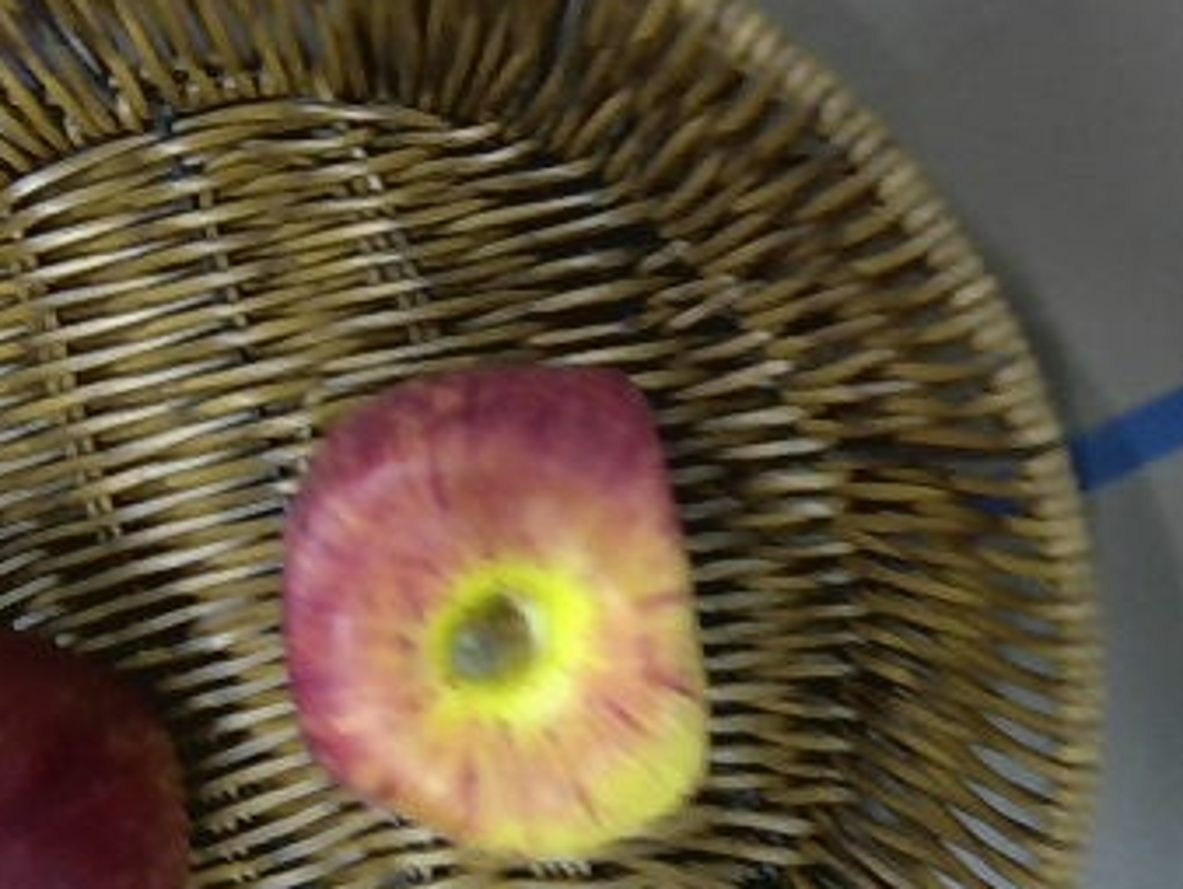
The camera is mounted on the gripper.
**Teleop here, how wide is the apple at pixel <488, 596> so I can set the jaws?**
0.055 m.

